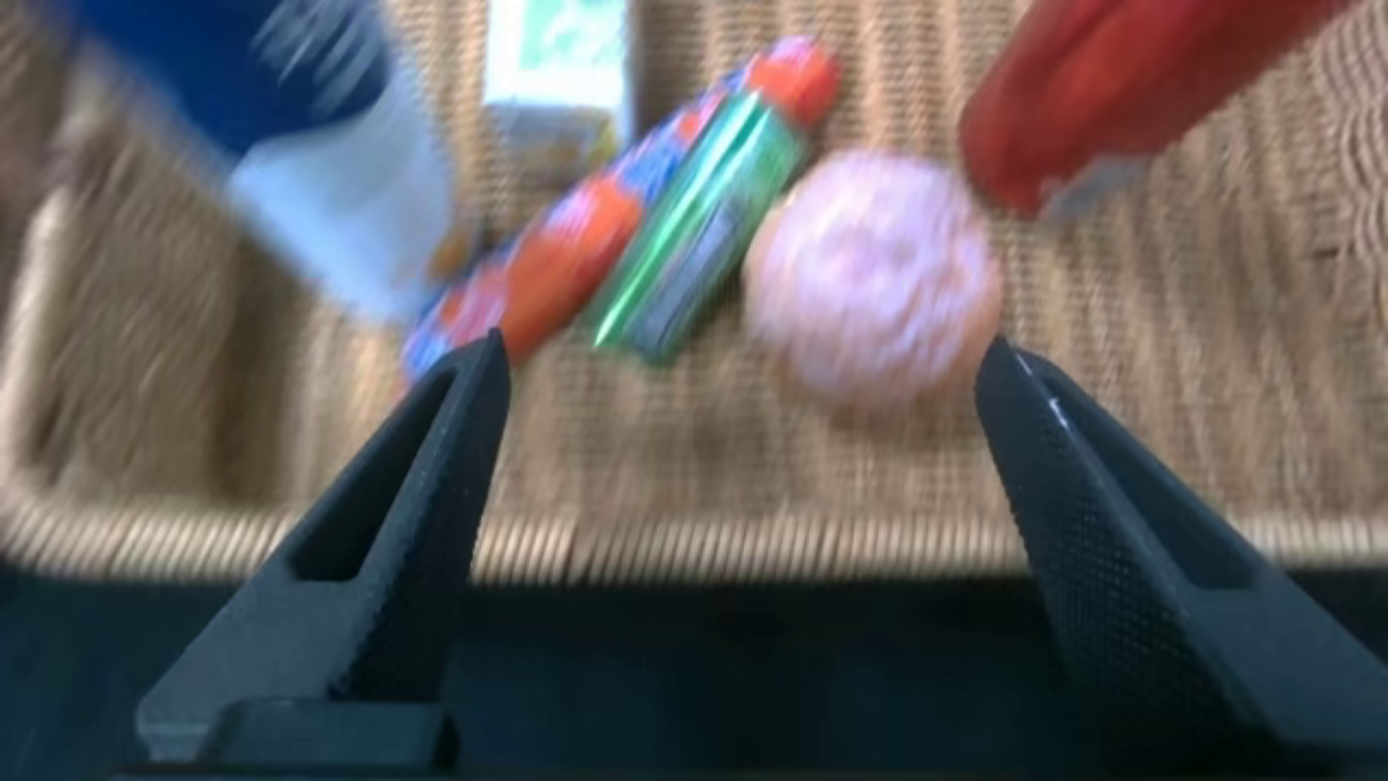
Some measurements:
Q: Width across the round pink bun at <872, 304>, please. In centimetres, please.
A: It's about 6.9 centimetres across.
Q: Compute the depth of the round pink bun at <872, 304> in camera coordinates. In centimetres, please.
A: About 17.9 centimetres.
